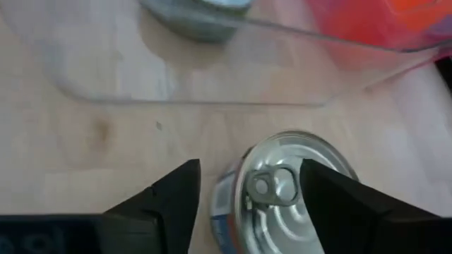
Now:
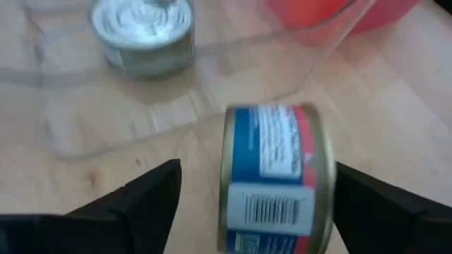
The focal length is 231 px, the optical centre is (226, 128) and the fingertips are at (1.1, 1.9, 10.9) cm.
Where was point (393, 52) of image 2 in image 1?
[398, 98]
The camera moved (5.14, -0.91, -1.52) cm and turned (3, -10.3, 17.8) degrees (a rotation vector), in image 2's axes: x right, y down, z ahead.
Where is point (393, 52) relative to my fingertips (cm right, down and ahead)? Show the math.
Same point in image 1: (398, 98)
Lens distortion: small
Without the rotation = (398, 98) rotated by (-3, 10.3, -17.8) degrees = (450, 40)
Parallax in x = 450 - 393 = 57 px
Pixels from centre = 450 - 226 = 224 px
Depth = (focal length * move right - pixels from centre * move ahead) / parallax = (231 * 5.14 - 224 * (-1.52)) / 57 = (1187.34 - (-340.48)) / 57 = 1527.82 / 57 = 26.8 cm
Right of the camera: about 19.6 cm
Down from the camera: about -9.0 cm
Offset = (right, down, depth) - fingertips = (19.6, -9.0, 26.8) - (1.1, 1.9, 10.9) = (18.5, -10.9, 15.9) cm
Is that point where the fingertips would close? no
